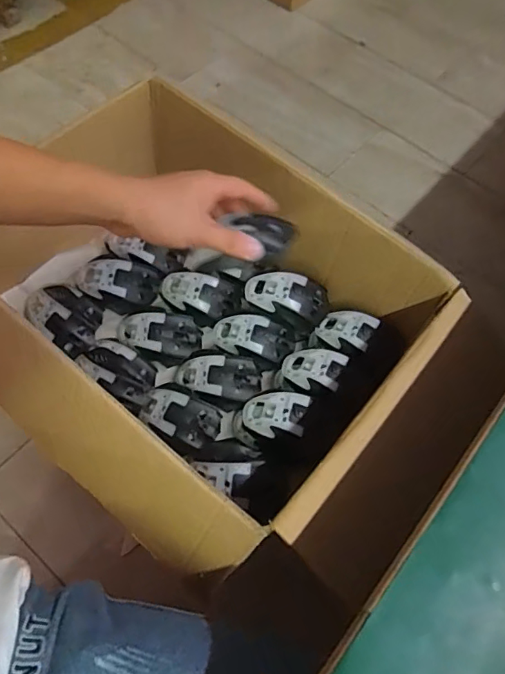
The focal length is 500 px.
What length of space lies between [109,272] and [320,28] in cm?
136.1

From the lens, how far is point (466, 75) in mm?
1610

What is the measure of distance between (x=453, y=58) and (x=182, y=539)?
176.9 cm

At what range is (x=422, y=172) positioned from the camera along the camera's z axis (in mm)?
1395

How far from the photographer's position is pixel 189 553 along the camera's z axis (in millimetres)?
505

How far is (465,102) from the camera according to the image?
1.503m

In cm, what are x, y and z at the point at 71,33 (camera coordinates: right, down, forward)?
(-59.3, -99.5, 162.8)

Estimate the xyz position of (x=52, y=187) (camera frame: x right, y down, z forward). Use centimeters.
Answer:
(-15.1, -11.3, 37.5)

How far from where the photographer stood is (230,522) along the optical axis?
1.423 feet

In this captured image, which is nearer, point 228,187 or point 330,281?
point 228,187

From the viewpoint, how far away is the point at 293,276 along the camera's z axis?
0.676m

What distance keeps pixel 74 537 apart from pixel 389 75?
155.9 centimetres

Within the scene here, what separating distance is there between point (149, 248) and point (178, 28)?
1269 mm

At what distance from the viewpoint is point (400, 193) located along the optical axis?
134.8 centimetres

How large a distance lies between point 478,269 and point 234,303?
2.592 ft

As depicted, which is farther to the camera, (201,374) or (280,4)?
(280,4)

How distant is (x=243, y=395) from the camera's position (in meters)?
0.653

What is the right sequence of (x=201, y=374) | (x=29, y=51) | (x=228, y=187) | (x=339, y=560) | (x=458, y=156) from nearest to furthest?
(x=339, y=560) → (x=228, y=187) → (x=201, y=374) → (x=458, y=156) → (x=29, y=51)

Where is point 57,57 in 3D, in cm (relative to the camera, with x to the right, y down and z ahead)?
(-61.5, -88.1, 156.1)

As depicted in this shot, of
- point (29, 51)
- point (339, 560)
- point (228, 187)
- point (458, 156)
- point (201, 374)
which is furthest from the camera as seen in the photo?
point (29, 51)

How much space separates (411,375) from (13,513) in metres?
0.867

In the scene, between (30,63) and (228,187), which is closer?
(228,187)

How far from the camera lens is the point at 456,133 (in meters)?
1.437
